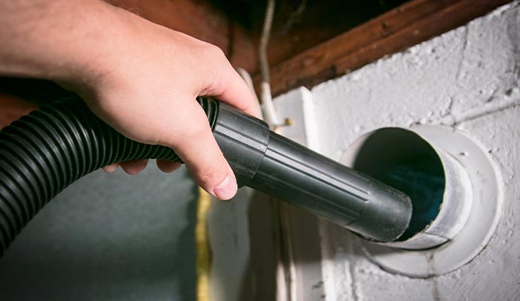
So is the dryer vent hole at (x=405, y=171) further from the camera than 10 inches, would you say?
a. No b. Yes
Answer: b.
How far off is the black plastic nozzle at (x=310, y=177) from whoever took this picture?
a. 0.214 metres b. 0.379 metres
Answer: b.
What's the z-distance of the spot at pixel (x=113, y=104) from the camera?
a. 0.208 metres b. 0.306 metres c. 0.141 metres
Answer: b.
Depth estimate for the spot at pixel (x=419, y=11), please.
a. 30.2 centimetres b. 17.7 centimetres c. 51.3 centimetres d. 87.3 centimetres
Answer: c.
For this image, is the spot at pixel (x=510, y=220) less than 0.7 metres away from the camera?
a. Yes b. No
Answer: a.
